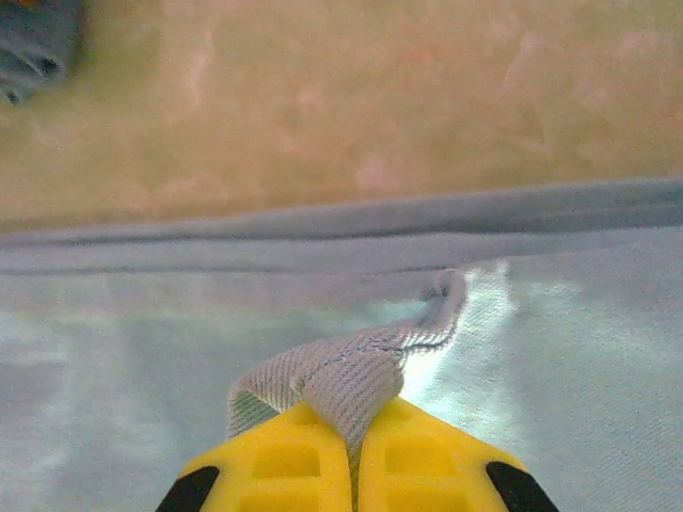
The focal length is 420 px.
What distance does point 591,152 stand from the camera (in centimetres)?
16.9

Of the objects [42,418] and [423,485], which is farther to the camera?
[42,418]

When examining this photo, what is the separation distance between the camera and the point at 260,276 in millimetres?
183

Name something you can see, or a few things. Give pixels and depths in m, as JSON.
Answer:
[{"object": "trousers", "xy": [368, 363], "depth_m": 0.086}]

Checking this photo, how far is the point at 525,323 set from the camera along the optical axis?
16.2 cm

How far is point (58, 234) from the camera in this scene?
202 mm

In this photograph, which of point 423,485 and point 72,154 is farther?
point 72,154

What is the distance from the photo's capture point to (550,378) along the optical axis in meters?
0.162

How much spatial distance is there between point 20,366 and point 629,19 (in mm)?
316

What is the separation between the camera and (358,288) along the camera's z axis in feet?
0.569

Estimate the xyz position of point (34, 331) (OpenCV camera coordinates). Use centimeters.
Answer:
(-15.2, 3.7, 20.1)

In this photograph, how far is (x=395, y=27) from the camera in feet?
0.601

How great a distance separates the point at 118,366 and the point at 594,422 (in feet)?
0.677

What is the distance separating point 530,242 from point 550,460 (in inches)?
3.35

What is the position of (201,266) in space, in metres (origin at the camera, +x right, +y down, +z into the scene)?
(-0.066, 0.004, 0.190)

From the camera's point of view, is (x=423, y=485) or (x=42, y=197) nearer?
(x=423, y=485)

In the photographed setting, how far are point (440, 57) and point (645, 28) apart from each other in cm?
8.2

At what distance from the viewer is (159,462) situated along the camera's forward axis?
0.189 m
